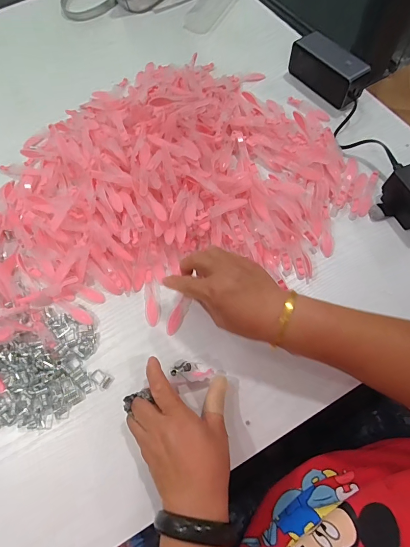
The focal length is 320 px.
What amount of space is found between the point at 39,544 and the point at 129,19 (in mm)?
855

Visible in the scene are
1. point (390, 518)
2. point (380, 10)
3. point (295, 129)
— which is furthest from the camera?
point (380, 10)

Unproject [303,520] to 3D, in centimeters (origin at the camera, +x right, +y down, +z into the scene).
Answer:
(9.9, 24.9, 32.0)

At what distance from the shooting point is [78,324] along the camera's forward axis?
15.50 inches

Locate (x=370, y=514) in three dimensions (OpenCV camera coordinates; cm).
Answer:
(13.5, 19.6, 25.8)

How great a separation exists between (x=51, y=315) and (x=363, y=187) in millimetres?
453

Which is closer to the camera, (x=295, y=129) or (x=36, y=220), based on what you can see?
(x=36, y=220)

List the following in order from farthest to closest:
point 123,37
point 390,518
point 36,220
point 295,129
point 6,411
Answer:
1. point 123,37
2. point 295,129
3. point 36,220
4. point 6,411
5. point 390,518

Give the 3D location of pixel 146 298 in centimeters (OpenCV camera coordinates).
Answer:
(-7.5, 3.2, 40.8)

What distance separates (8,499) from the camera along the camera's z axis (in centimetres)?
32.6

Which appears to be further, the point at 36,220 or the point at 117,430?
the point at 36,220

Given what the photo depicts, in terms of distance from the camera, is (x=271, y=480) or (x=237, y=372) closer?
(x=237, y=372)

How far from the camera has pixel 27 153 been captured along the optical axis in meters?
0.480

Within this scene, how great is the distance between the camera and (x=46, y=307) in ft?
1.344

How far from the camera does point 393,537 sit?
23.5cm

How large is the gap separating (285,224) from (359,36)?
1429mm

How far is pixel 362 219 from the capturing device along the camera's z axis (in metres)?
0.431

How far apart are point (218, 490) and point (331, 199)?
376 mm

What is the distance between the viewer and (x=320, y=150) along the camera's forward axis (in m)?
0.456

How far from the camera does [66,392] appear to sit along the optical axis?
362 millimetres

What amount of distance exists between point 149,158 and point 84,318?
0.231 meters

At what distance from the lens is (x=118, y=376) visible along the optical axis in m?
0.371

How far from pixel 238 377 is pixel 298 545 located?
15.1 cm
